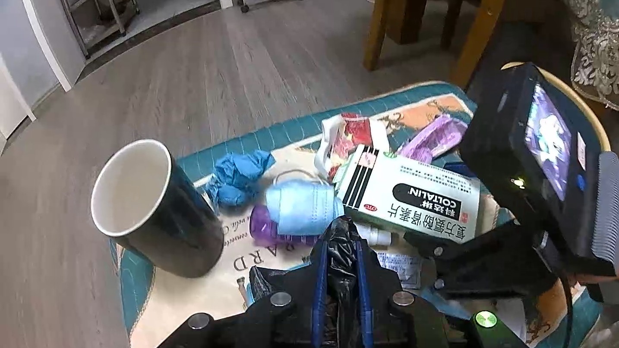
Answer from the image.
(1) With sorted(objs, key=lambda o: -o.x), would the black mug appear after or before a detection at the image's centre column? Return JSON.
Solution: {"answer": "after"}
(2) To centre the black mug, which direction would be counterproductive to pan, left or right? Return JSON.
Solution: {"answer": "right"}
